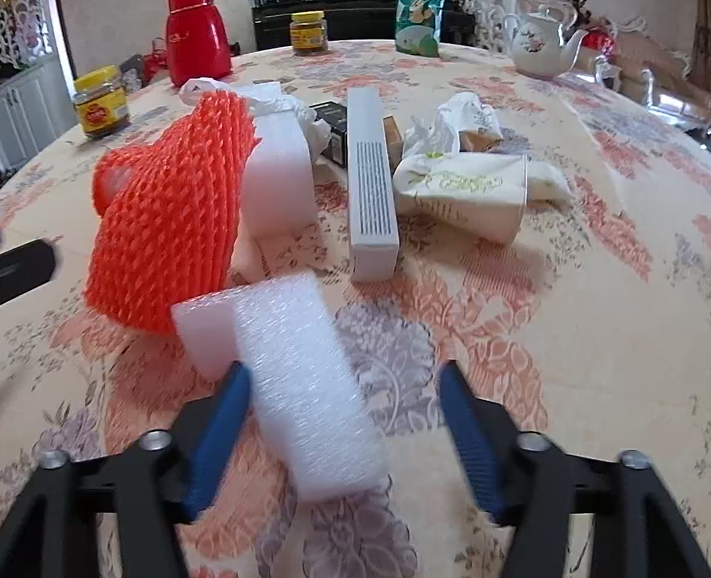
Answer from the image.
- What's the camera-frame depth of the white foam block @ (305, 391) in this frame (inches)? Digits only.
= 4.5
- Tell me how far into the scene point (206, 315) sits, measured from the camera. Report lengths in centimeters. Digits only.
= 14.0
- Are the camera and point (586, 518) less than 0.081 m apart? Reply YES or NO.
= NO
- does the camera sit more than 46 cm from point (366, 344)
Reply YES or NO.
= NO
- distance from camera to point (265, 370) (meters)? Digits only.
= 0.118
